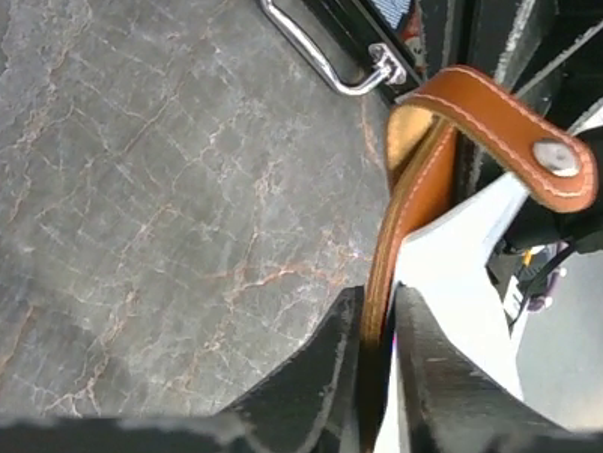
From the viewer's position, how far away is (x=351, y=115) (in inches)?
18.15

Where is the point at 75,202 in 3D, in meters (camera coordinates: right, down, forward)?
(-0.103, -0.011, 0.317)

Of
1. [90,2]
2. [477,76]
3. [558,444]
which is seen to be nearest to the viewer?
[558,444]

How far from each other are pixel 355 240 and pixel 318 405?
36.2cm

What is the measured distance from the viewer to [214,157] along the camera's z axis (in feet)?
1.23

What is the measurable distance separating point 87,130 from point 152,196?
0.145 feet

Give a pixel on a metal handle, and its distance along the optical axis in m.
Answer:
(303, 42), 0.427 m

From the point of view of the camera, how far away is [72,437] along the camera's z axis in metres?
0.03

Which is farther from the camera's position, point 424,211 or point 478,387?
point 424,211

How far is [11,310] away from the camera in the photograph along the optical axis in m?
0.29

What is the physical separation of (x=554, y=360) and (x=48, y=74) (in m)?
0.50

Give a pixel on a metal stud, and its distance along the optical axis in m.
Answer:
(557, 157), 0.117 m

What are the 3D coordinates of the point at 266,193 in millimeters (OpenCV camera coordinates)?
(-19, -20, 397)

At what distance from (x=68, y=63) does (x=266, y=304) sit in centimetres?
16.2

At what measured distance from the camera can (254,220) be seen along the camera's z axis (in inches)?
15.19

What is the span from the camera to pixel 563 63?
18.7 cm

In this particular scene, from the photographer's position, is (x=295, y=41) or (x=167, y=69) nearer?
(x=167, y=69)

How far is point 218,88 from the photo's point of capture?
385mm

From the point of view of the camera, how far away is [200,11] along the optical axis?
385 millimetres
